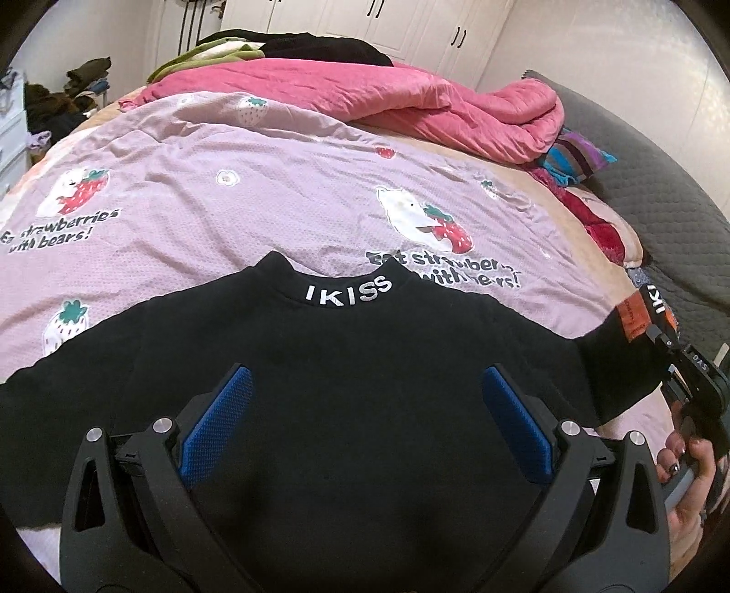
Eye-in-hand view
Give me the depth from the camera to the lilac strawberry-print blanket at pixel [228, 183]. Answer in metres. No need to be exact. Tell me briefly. Roughly 0.33 metres.
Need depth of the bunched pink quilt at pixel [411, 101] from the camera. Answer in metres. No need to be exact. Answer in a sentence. The camera is 0.67 metres from the bunched pink quilt at pixel [411, 101].
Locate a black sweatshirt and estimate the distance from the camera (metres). [346, 364], 0.22 metres
